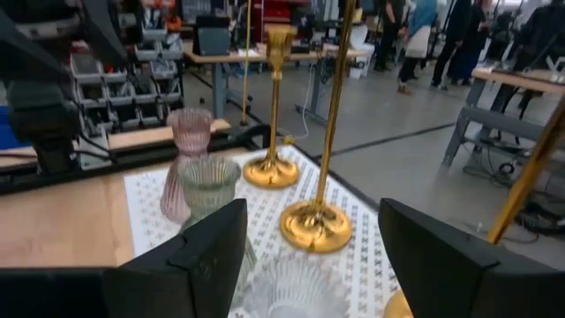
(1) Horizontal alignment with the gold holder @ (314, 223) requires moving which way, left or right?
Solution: right
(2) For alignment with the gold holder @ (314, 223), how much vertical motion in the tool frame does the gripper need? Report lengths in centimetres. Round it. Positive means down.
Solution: +9
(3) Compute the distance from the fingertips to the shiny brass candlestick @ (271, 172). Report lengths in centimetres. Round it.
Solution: 21
